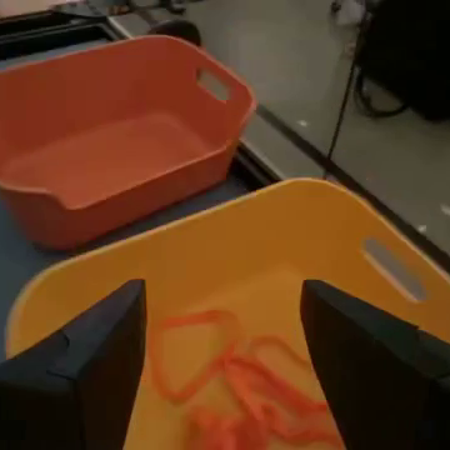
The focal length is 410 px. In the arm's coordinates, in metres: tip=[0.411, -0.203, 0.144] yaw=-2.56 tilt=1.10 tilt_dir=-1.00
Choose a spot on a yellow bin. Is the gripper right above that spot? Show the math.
Yellow bin: pixel (231, 258)
Where the gripper would land: (200, 446)
Offset right in the image ≈ 0.020 m
Offset up in the image ≈ 0.101 m
Image right, in the arm's axes = (cos(yaw), sin(yaw)) = (cos(-2.56), sin(-2.56)) = (-0.836, -0.549)
Image up, in the arm's axes = (-sin(yaw), cos(yaw)) = (0.549, -0.836)
Move = offset right · image right + offset up · image up = 0.020 · (-0.836, -0.549) + 0.101 · (0.549, -0.836) = (0.039, -0.095) m
New position = tip + move = (0.411, -0.203) + (0.039, -0.095) = (0.450, -0.298) m
Length of the move = √(0.039² + (-0.095)²) = 0.103 m
Lined up (within 0.02 m)? 0.103 ≥ 0.02, so no
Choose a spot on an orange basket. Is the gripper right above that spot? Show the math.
Orange basket: pixel (99, 131)
Where the gripper would land: (200, 446)
Offset right in the image ≈ -0.094 m
Offset up in the image ≈ 0.267 m
Image right, in the arm's axes = (cos(yaw), sin(yaw)) = (cos(-2.56), sin(-2.56)) = (-0.836, -0.549)
Image up, in the arm's axes = (-sin(yaw), cos(yaw)) = (0.549, -0.836)
Move = offset right · image right + offset up · image up = -0.094 · (-0.836, -0.549) + 0.267 · (0.549, -0.836) = (0.225, -0.172) m
New position = tip + move = (0.411, -0.203) + (0.225, -0.172) = (0.636, -0.375) m
Length of the move = √(0.225² + (-0.172)²) = 0.283 m
Lined up (within 0.02 m)? 0.283 ≥ 0.02, so no
